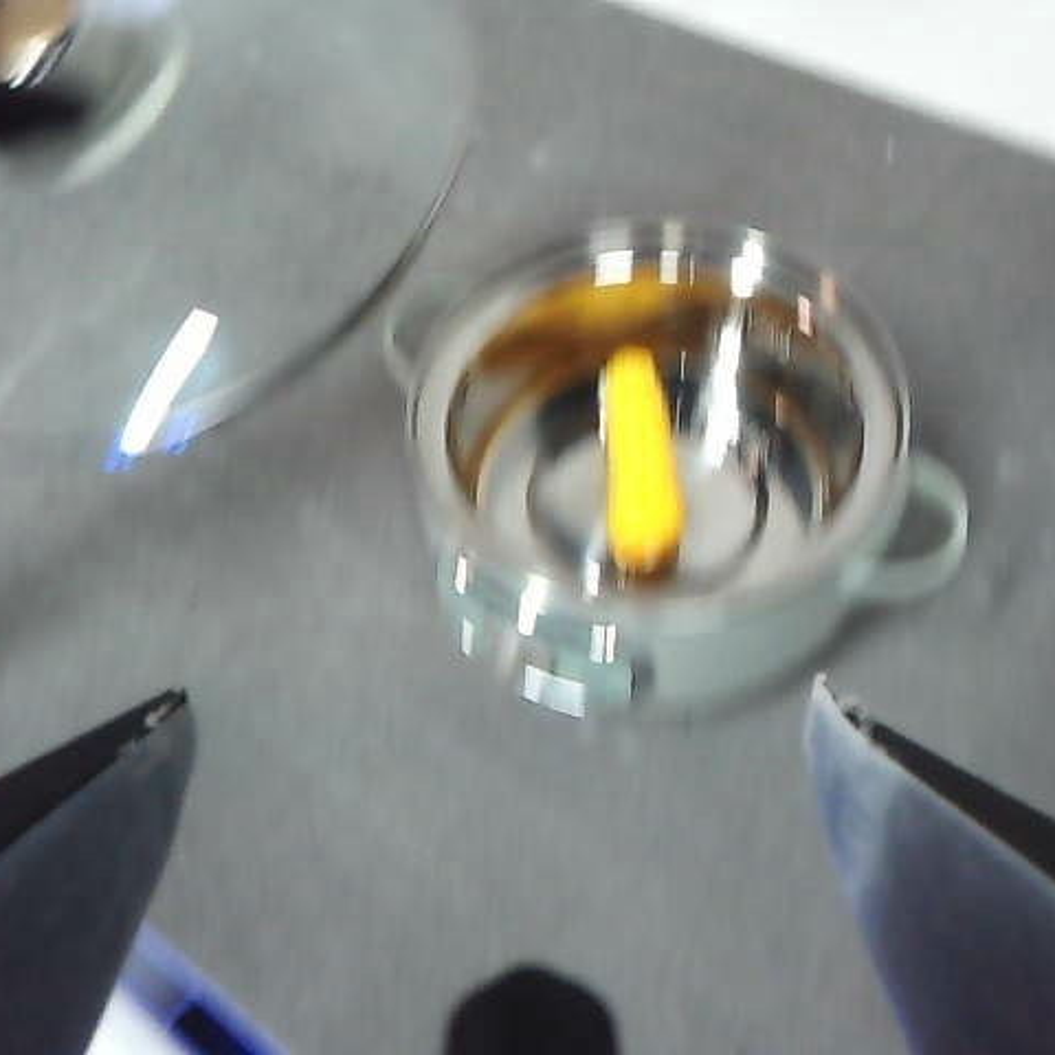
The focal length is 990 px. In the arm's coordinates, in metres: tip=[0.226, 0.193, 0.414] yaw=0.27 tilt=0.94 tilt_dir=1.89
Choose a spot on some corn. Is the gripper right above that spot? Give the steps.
Corn: pixel (640, 458)
Spot straight below the gripper: (563, 1036)
Error right in the picture ≈ 0.047 m
Error up in the picture ≈ 0.271 m
Picture right, in the arm's axes = (cos(yaw), sin(yaw)) = (cos(0.27), sin(0.27)) = (0.964, 0.267)
Picture up, in the arm's axes = (-sin(yaw), cos(yaw)) = (-0.267, 0.964)
Move = error right · picture right + error up · picture up = 0.047 · (0.964, 0.267) + 0.271 · (-0.267, 0.964) = (-0.027, 0.274) m
Target = tip + move = (0.226, 0.193) + (-0.027, 0.274) = (0.199, 0.467) m
Distance to move = √((-0.027)² + 0.274²) = 0.275 m
Lined up (within 0.02 m)? 0.275 ≥ 0.02, so no
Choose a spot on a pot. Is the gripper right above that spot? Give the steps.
Pot: pixel (675, 530)
Spot straight below the gripper: (563, 1036)
Error right in the picture ≈ 0.064 m
Error up in the picture ≈ 0.232 m
Picture right, in the arm's axes = (cos(yaw), sin(yaw)) = (cos(0.27), sin(0.27)) = (0.964, 0.267)
Picture up, in the arm's axes = (-sin(yaw), cos(yaw)) = (-0.267, 0.964)
Move = error right · picture right + error up · picture up = 0.064 · (0.964, 0.267) + 0.232 · (-0.267, 0.964) = (0.000, 0.241) m
Target = tip + move = (0.226, 0.193) + (0.000, 0.241) = (0.226, 0.434) m
Distance to move = √(0.000² + 0.241²) = 0.241 m
Lined up (within 0.02 m)? 0.241 ≥ 0.02, so no
